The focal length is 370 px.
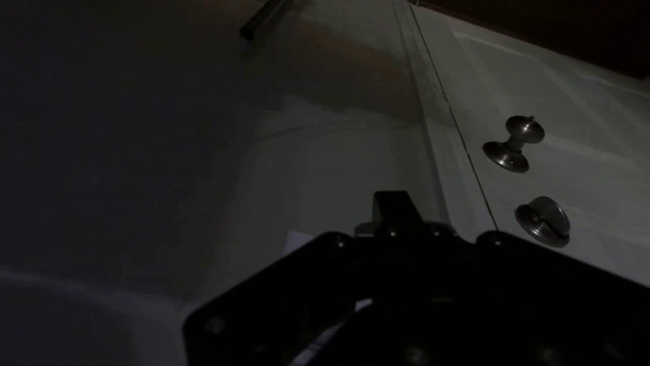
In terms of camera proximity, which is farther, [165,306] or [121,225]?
[121,225]

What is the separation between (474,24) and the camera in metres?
1.371

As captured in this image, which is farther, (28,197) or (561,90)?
(561,90)

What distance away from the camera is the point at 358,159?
0.426 meters

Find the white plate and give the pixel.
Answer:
[295, 240]

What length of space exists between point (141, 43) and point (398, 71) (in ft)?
1.427

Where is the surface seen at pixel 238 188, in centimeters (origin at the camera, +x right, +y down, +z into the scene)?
(-8.0, 0.4, 33.7)

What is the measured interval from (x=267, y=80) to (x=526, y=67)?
0.897 metres

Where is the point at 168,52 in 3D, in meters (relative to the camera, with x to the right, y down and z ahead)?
(-0.217, -0.180, 0.508)

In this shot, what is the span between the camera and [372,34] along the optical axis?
856 mm

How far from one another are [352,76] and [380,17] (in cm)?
49.0

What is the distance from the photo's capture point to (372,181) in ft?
1.316

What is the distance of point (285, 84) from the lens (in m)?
0.528

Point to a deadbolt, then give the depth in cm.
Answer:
(544,221), 44.2 cm

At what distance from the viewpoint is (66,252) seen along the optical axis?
0.245 m

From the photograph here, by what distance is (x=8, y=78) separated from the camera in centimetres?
36.8

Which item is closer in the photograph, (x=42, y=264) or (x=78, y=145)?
(x=42, y=264)

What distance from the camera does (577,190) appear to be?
55.8 cm

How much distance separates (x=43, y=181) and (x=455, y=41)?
3.513 feet
